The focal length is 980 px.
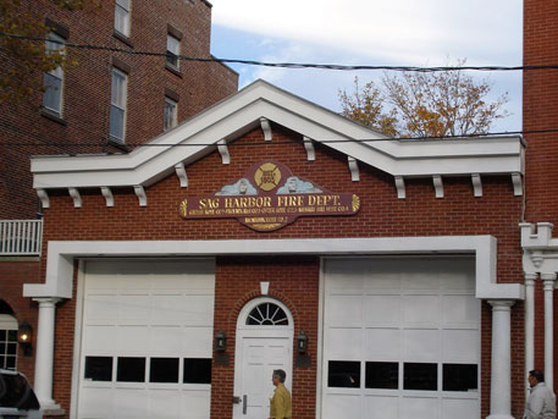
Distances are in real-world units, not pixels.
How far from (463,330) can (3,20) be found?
12383 mm

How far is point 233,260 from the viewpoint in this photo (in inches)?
737

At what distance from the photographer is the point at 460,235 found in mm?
16763

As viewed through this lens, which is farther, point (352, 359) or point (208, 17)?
point (208, 17)

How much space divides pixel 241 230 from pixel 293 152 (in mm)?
1758

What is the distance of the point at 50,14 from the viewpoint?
2658 centimetres

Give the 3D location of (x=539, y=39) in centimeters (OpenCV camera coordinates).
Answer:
(451, -295, 1687)

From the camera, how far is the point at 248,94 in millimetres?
18188

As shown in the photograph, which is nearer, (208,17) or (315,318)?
(315,318)

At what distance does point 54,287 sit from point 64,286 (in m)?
0.26

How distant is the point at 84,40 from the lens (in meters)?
28.0

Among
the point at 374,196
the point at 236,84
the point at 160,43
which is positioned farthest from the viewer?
the point at 236,84

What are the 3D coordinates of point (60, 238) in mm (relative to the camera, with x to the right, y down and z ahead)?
(-4358, 586, 19627)

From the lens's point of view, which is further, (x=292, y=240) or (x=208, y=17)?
(x=208, y=17)

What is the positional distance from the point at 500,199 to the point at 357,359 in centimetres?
394

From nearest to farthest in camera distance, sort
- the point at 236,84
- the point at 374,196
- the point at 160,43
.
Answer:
the point at 374,196, the point at 160,43, the point at 236,84

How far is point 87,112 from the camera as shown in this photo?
2808 cm

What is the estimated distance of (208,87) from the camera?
1416 inches

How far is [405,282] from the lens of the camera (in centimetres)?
1774

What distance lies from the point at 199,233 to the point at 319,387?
3672 millimetres

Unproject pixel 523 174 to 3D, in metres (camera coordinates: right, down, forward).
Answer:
(4.15, -0.60, 16.50)

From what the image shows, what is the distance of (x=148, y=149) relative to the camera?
18.7m

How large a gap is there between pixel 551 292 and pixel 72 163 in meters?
9.47
